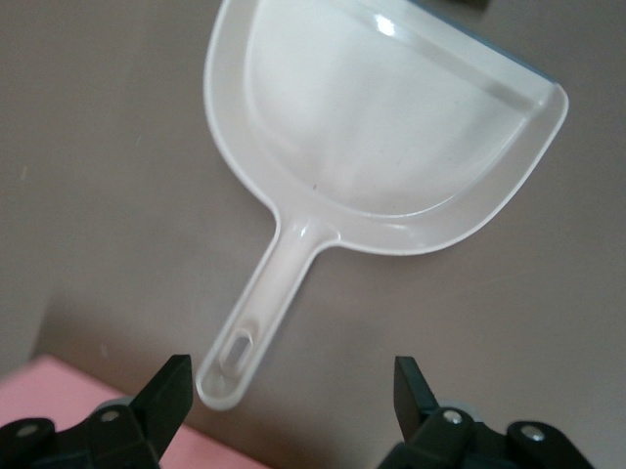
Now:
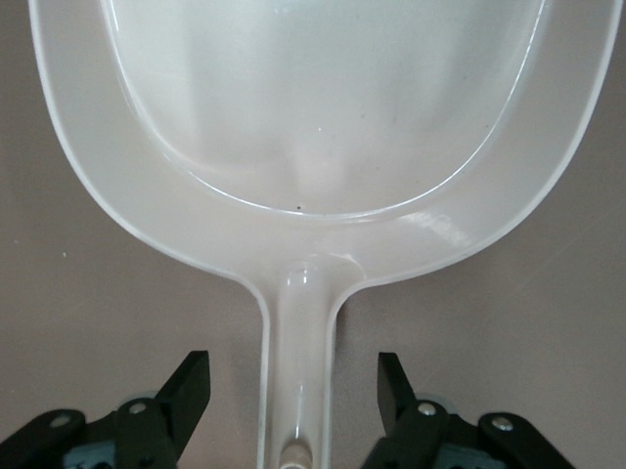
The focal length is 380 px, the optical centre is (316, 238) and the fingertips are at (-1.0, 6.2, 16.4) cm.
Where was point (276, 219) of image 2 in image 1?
[299, 189]
